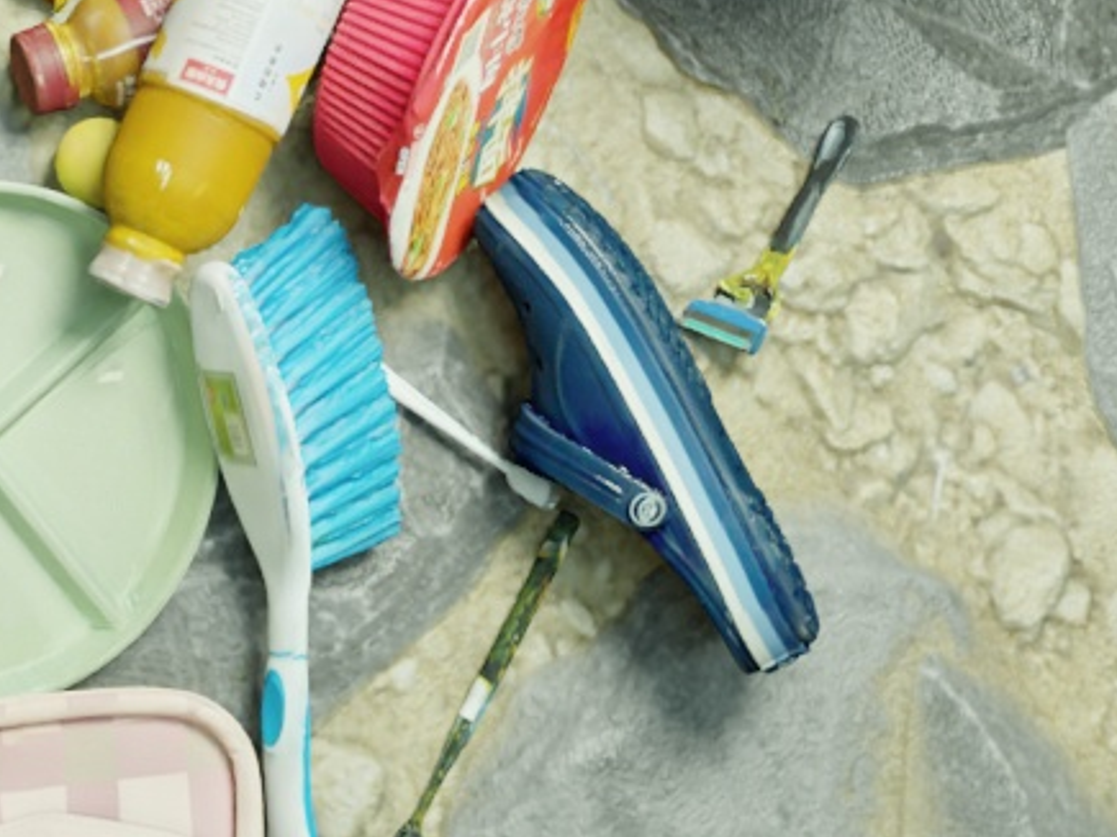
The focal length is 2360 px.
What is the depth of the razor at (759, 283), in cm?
116.3
